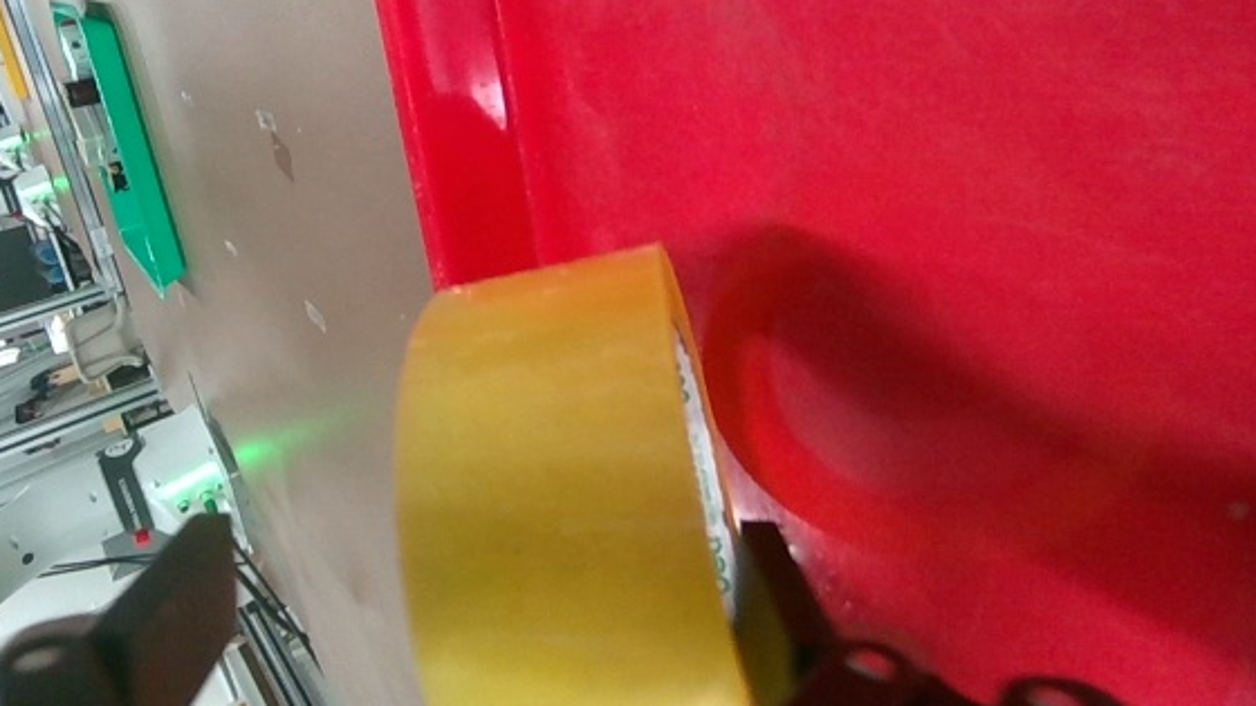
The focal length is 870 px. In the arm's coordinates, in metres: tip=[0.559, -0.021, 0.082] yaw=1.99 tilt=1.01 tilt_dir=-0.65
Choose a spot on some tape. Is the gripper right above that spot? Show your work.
Tape: at (568, 556)
Spot straight below the gripper: (787, 368)
Gap right in the image ≈ 0.025 m (as if seen from straight overhead; perspective puts the point's pixel left of the landing spot)
Gap up in the image ≈ 0.023 m (as if seen from straight overhead; perspective puts the point's pixel below the landing spot)
Image right, in the arm's axes = (cos(yaw), sin(yaw)) = (cos(1.99), sin(1.99)) = (-0.407, 0.913)
Image up, in the arm's axes = (-sin(yaw), cos(yaw)) = (-0.913, -0.407)
Move = gap right × image right + gap up × image up = 0.025 × (-0.407, 0.913) + 0.023 × (-0.913, -0.407) = (-0.031, 0.013) m
Target = tip + move = (0.559, -0.021) + (-0.031, 0.013) = (0.528, -0.008) m
Length of the move = √((-0.031)² + 0.013²) = 0.034 m
Lined up (within 0.02 m)? 0.034 ≥ 0.02, so no
